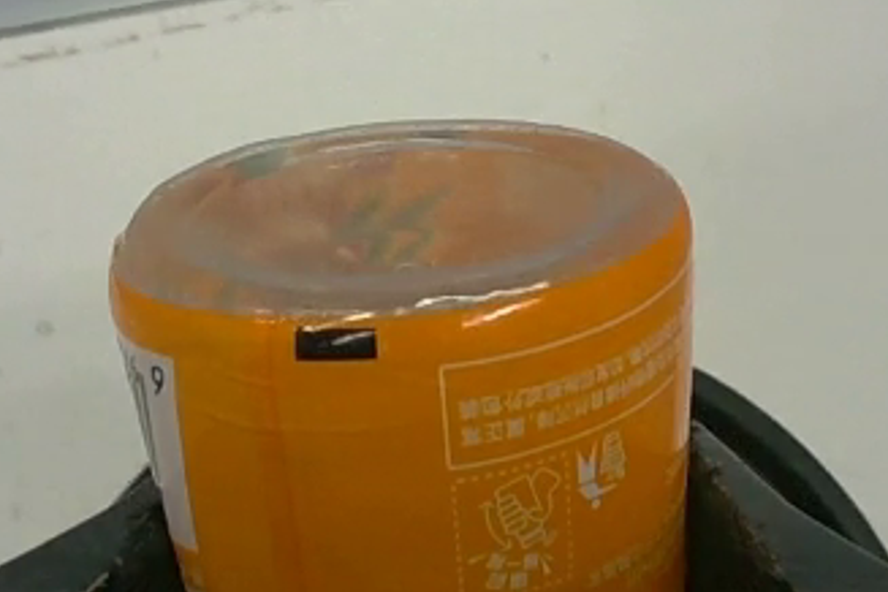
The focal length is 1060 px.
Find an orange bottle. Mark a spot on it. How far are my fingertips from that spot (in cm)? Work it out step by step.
Where the fingertips would meet: at (458, 493), depth ≈ 14.8 cm
Orange bottle: at (405, 528), depth ≈ 10.1 cm
Forward = object depth − fingertip depth = 10.1 − 14.8 = -4.7 cm
Right of the fingertips ≈ -0.2 cm
Down from the fingertips ≈ -0.4 cm
Distance = √(forward² + right² + down²) = √((-4.7)² + (-0.2)² + (-0.4)²) = 4.7 cm
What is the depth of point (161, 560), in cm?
11.9
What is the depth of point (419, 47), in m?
0.571
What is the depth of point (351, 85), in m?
0.554
